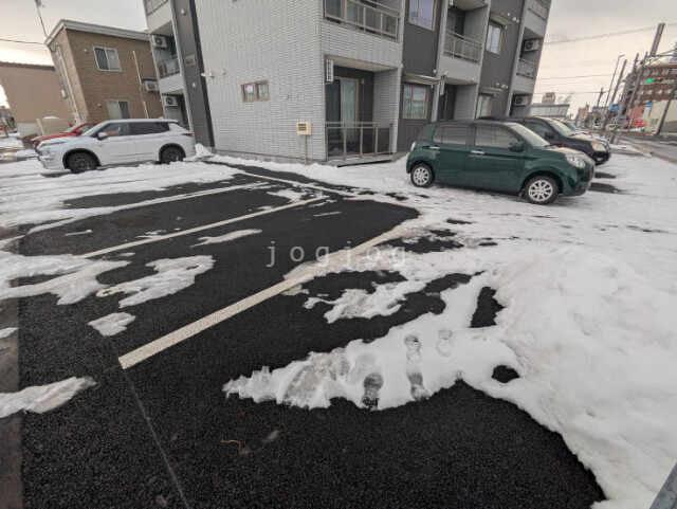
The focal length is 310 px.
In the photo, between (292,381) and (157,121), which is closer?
(292,381)

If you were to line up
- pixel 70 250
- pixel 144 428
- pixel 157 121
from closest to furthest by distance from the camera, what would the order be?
pixel 144 428 < pixel 70 250 < pixel 157 121

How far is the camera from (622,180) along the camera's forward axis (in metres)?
9.48

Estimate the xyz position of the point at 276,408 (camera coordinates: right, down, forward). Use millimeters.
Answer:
(-374, 933, 1857)

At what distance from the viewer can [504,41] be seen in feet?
58.4

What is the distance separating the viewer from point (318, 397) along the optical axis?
1942 mm

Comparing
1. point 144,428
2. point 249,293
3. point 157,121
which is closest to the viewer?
point 144,428

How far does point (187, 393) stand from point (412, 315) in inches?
72.1

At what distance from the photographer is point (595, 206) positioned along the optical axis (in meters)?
6.51

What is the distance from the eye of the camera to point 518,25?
18500 mm

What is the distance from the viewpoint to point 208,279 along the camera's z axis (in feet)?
11.1

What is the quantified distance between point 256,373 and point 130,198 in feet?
22.2

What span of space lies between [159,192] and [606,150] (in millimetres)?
14977

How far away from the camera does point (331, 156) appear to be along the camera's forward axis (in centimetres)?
1130

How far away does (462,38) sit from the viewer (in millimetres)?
14945

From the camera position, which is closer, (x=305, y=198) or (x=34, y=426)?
(x=34, y=426)

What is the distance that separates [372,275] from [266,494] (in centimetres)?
238

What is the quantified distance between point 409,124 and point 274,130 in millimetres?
5898

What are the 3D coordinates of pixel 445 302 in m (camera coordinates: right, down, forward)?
(1.04, 0.46, 2.98)

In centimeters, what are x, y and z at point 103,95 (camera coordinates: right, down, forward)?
(-1524, -1028, 1992)

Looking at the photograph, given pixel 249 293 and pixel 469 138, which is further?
pixel 469 138

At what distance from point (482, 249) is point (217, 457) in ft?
12.7

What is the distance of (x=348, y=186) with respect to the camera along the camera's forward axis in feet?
26.9
